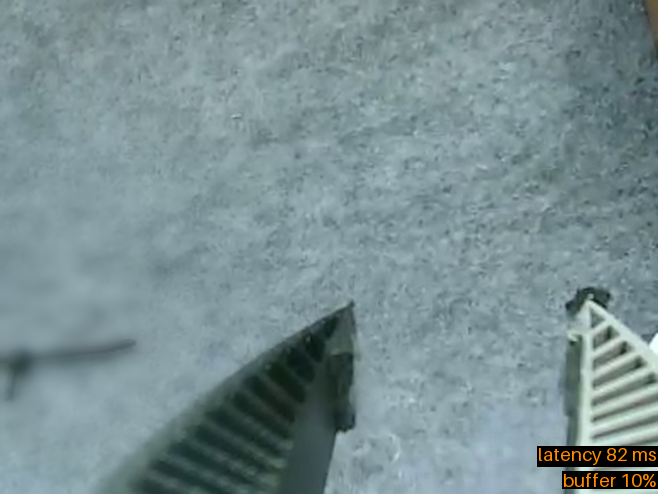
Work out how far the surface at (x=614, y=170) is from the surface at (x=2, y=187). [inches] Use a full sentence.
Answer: The surface at (x=614, y=170) and the surface at (x=2, y=187) sit about 7.0 inches from each other.
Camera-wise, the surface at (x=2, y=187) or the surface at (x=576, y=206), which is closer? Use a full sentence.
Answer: In the depth comparison of the surface at (x=2, y=187) and the surface at (x=576, y=206), the closer one is the surface at (x=576, y=206).
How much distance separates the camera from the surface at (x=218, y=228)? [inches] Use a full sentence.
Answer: The distance between the lens and the surface at (x=218, y=228) is 8.5 inches.
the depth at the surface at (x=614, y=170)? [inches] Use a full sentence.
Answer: In camera coordinates, the surface at (x=614, y=170) has a depth of 7.6 inches.
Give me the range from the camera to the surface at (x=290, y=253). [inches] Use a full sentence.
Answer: The camera is separated from the surface at (x=290, y=253) by 8.2 inches.
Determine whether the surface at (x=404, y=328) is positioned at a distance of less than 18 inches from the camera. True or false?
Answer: true
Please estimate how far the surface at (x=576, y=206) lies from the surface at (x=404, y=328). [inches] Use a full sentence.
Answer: From the surface at (x=576, y=206) to the surface at (x=404, y=328) it is 2.1 inches.
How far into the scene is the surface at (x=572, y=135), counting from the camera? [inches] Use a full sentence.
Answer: The estimated depth of the surface at (x=572, y=135) from the camera is 7.8 inches.
